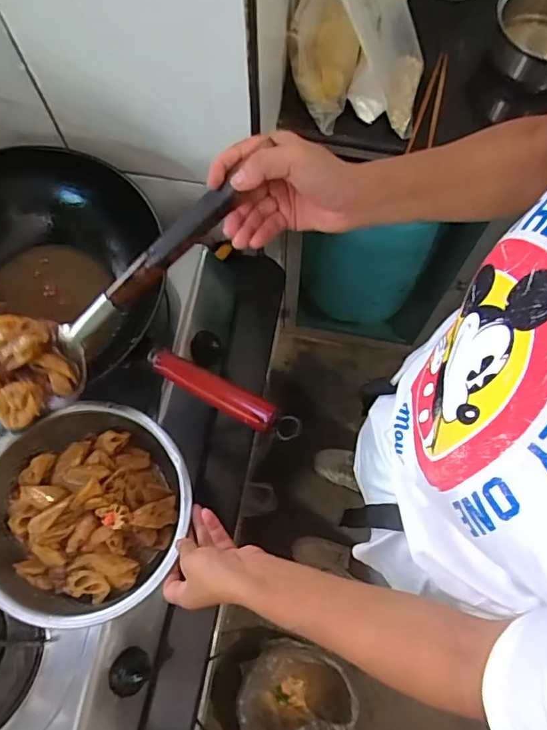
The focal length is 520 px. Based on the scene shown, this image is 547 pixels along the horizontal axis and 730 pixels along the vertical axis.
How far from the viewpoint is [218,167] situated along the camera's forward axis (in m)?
0.44

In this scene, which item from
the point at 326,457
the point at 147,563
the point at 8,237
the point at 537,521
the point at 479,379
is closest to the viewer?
the point at 537,521

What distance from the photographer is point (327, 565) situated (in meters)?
1.23

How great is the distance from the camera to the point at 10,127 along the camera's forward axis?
0.70m

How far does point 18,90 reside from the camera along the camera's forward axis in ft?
2.06

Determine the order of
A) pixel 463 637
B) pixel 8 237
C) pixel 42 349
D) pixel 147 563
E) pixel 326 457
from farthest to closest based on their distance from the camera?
pixel 326 457 → pixel 8 237 → pixel 147 563 → pixel 42 349 → pixel 463 637

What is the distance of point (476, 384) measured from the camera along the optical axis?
30.5cm

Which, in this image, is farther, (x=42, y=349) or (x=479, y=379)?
(x=42, y=349)

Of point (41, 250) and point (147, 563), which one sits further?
point (41, 250)

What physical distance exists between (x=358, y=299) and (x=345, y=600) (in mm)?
958

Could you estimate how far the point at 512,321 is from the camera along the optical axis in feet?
0.97

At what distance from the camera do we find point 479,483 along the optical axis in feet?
0.91

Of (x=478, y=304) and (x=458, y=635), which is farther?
(x=458, y=635)

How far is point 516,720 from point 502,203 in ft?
1.27

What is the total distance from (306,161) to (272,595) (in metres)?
0.36

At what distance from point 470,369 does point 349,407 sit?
1.17 metres

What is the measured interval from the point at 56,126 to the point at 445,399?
61.3 centimetres

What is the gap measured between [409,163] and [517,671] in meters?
0.38

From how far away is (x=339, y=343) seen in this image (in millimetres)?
1516

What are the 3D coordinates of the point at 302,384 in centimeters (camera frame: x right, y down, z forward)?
(8.3, 5.6, 145.5)

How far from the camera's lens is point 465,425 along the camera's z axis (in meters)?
0.30

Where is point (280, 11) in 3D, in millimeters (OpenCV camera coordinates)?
(10, -451, 700)

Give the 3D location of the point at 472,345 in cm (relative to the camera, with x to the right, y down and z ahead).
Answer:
(12.4, -1.2, 32.2)
